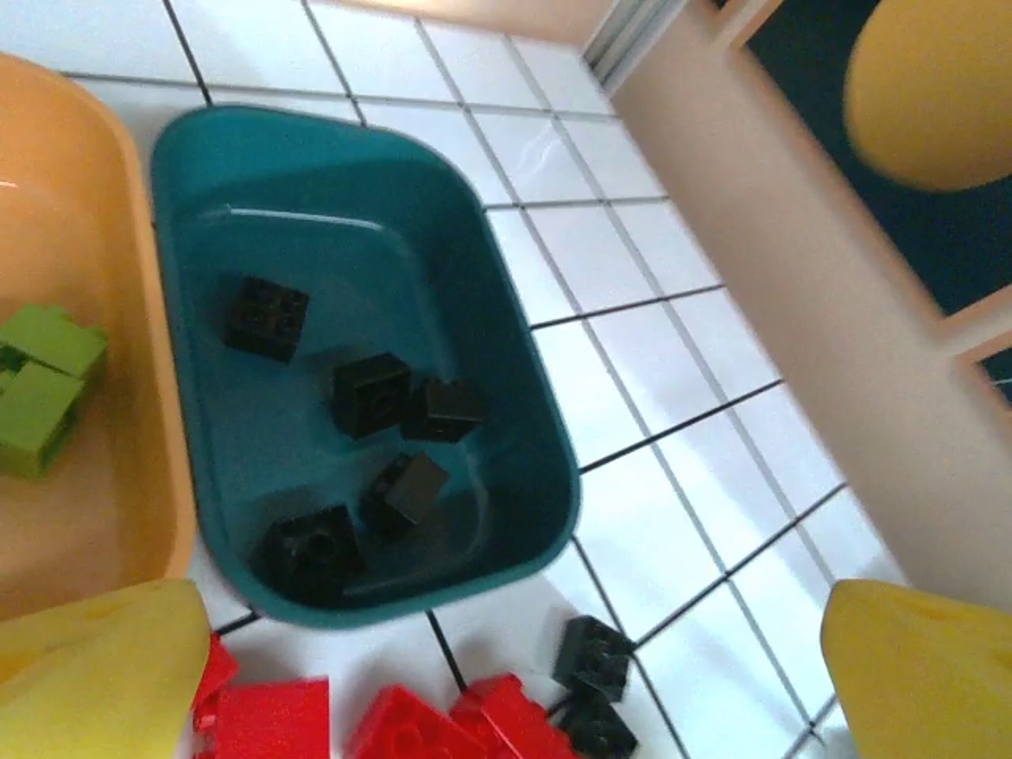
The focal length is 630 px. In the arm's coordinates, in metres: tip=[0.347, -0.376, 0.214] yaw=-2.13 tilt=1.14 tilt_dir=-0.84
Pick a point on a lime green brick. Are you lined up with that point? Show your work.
Lime green brick: pixel (40, 396)
Where the gripper would land if it went straight down: (251, 720)
Gap right in the picture ≈ -0.098 m
Gap up in the picture ≈ 0.098 m
Picture right, in the arm's axes = (cos(yaw), sin(yaw)) = (cos(-2.13), sin(-2.13)) = (-0.531, -0.848)
Picture up, in the arm's axes = (-sin(yaw), cos(yaw)) = (0.848, -0.531)
Move = gap right · picture right + gap up · picture up = -0.098 · (-0.531, -0.848) + 0.098 · (0.848, -0.531) = (0.135, 0.031) m
Target = tip + move = (0.347, -0.376) + (0.135, 0.031) = (0.482, -0.345) m
Distance to move = √(0.135² + 0.031²) = 0.139 m
Lined up (within 0.02 m)? 0.139 ≥ 0.02, so no
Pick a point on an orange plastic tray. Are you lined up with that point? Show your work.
Orange plastic tray: pixel (103, 522)
Where the gripper would land if it went straight down: (251, 720)
Gap right in the picture ≈ -0.066 m
Gap up in the picture ≈ 0.067 m
Picture right, in the arm's axes = (cos(yaw), sin(yaw)) = (cos(-2.13), sin(-2.13)) = (-0.531, -0.848)
Picture up, in the arm's axes = (-sin(yaw), cos(yaw)) = (0.848, -0.531)
Move = gap right · picture right + gap up · picture up = -0.066 · (-0.531, -0.848) + 0.067 · (0.848, -0.531) = (0.092, 0.020) m
Target = tip + move = (0.347, -0.376) + (0.092, 0.020) = (0.439, -0.356) m
Distance to move = √(0.092² + 0.020²) = 0.094 m
Lined up (within 0.02 m)? 0.094 ≥ 0.02, so no
